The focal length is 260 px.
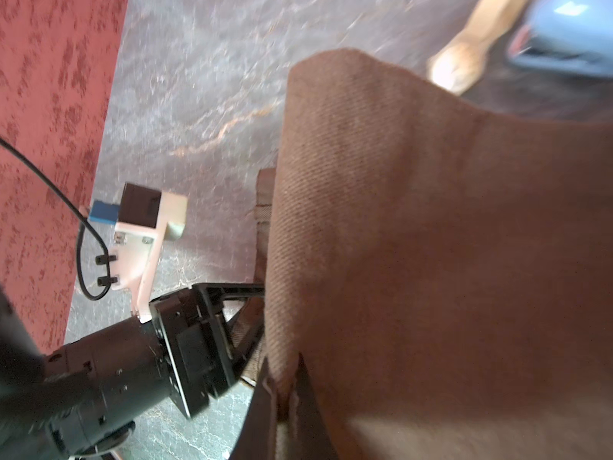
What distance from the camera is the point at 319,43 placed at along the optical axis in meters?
0.25

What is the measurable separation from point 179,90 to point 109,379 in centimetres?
34.3

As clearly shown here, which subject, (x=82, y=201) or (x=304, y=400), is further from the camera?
(x=82, y=201)

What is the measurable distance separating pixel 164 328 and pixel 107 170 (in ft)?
1.35

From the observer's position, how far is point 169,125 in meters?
0.35

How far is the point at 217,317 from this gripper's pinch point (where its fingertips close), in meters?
0.08

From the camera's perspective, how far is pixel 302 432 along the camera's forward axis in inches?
2.45

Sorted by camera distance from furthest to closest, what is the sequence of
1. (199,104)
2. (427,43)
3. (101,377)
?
(199,104)
(427,43)
(101,377)

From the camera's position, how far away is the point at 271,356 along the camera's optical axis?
80mm

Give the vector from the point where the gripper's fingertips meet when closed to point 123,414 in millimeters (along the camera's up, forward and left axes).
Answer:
(-50, 43, 92)

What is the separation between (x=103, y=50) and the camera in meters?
0.45

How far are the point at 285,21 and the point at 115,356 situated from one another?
1.050ft

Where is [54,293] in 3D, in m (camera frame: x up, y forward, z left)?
(-0.117, 0.453, 0.494)

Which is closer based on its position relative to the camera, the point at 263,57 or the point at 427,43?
the point at 427,43

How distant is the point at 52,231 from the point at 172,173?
1.037ft

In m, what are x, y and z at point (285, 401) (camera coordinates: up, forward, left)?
(-0.045, 0.073, 0.006)

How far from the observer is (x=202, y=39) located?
12.92 inches

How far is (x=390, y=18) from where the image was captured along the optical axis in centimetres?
22.5

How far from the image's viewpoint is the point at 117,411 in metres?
0.14

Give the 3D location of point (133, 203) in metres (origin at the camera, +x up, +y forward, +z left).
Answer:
(0.018, 0.171, 0.124)

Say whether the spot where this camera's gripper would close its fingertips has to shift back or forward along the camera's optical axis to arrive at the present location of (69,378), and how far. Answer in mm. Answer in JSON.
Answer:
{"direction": "forward", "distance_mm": 28}

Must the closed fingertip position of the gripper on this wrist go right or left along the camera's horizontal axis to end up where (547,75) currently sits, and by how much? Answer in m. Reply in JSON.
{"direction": "right", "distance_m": 0.163}

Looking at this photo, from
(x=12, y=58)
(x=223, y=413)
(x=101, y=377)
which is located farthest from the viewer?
(x=12, y=58)

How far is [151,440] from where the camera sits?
0.32m

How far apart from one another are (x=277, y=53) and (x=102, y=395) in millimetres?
310

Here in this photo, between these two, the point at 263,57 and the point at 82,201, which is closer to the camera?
the point at 263,57

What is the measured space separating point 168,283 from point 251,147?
199mm
